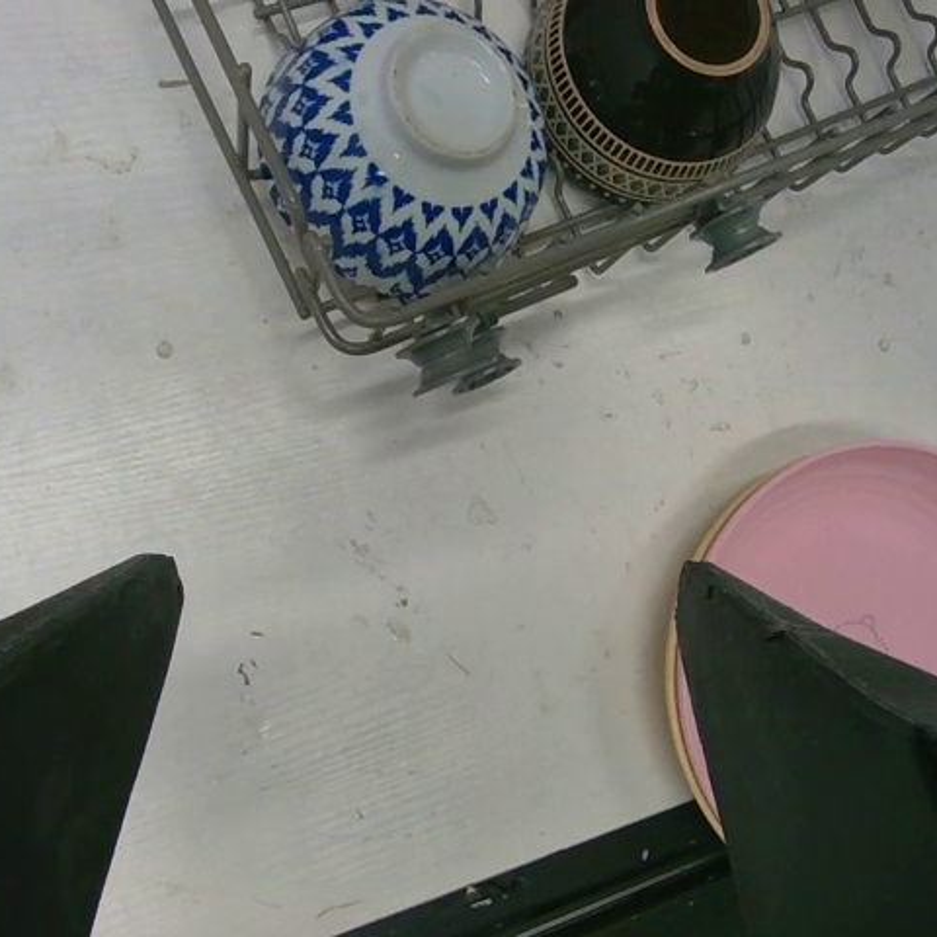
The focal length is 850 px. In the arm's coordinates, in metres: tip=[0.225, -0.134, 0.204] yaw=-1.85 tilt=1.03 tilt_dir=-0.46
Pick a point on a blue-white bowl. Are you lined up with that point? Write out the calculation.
Blue-white bowl: pixel (399, 108)
Where the gripper would land, going straight down: (311, 576)
Offset right in the picture ≈ 0.016 m
Offset up in the picture ≈ 0.157 m
Picture right, in the arm's axes = (cos(yaw), sin(yaw)) = (cos(-1.85), sin(-1.85)) = (-0.276, -0.961)
Picture up, in the arm's axes = (-sin(yaw), cos(yaw)) = (0.961, -0.276)
Move = offset right * picture right + offset up * picture up = 0.016 * (-0.276, -0.961) + 0.157 * (0.961, -0.276) = (0.146, -0.059) m
Target = tip + move = (0.225, -0.134) + (0.146, -0.059) = (0.371, -0.193) m
Length of the move = sqrt(0.146^2 + (-0.059)^2) = 0.157 m
Lined up (within 0.02 m)? 0.157 >= 0.02, so no
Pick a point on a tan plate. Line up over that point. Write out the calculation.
Tan plate: pixel (754, 487)
Where the gripper would land, going straight down: (311, 576)
Offset right in the picture ≈ 0.181 m
Offset up in the picture ≈ 0.038 m
Picture right, in the arm's axes = (cos(yaw), sin(yaw)) = (cos(-1.85), sin(-1.85)) = (-0.276, -0.961)
Picture up, in the arm's axes = (-sin(yaw), cos(yaw)) = (0.961, -0.276)
Move = offset right * picture right + offset up * picture up = 0.181 * (-0.276, -0.961) + 0.038 * (0.961, -0.276) = (-0.013, -0.184) m
Target = tip + move = (0.225, -0.134) + (-0.013, -0.184) = (0.212, -0.318) m
Length of the move = sqrt((-0.013)^2 + (-0.184)^2) = 0.184 m
Already lined up (within 0.02 m)? 0.184 >= 0.02, so no
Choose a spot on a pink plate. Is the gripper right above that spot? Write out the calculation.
Pink plate: pixel (881, 535)
Where the gripper would land, going straight down: (311, 576)
Offset right in the picture ≈ 0.260 m
Offset up in the picture ≈ 0.019 m
Picture right, in the arm's axes = (cos(yaw), sin(yaw)) = (cos(-1.85), sin(-1.85)) = (-0.276, -0.961)
Picture up, in the arm's axes = (-sin(yaw), cos(yaw)) = (0.961, -0.276)
Move = offset right * picture right + offset up * picture up = 0.260 * (-0.276, -0.961) + 0.019 * (0.961, -0.276) = (-0.054, -0.255) m
Target = tip + move = (0.225, -0.134) + (-0.054, -0.255) = (0.171, -0.389) m
Length of the move = sqrt((-0.054)^2 + (-0.255)^2) = 0.261 m
Lined up (within 0.02 m)? 0.261 >= 0.02, so no
